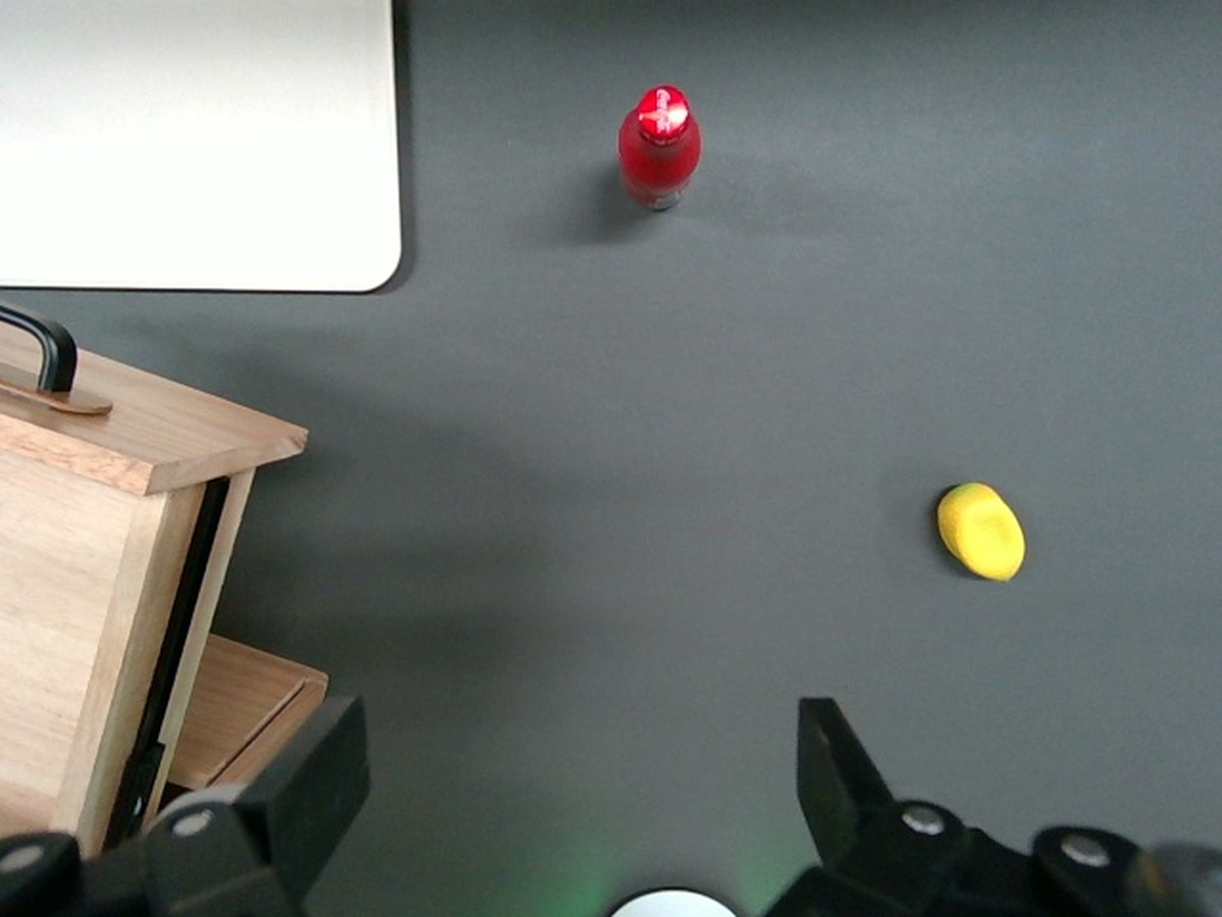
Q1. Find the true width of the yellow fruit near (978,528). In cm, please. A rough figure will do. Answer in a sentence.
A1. Side to side, the width of the yellow fruit near (978,528) is about 8 centimeters.

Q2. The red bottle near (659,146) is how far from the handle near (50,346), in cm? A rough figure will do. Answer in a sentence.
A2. The straight-line distance between the handle near (50,346) and the red bottle near (659,146) is 31 centimeters.

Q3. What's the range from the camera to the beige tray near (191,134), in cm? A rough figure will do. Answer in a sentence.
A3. The camera is separated from the beige tray near (191,134) by 56 centimeters.

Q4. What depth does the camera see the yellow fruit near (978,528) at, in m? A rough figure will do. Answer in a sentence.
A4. The yellow fruit near (978,528) sits 0.57 meters from the camera.

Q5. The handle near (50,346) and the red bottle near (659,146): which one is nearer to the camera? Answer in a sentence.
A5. Depth-wise, of the handle near (50,346) and the red bottle near (659,146), the nearer is the handle.

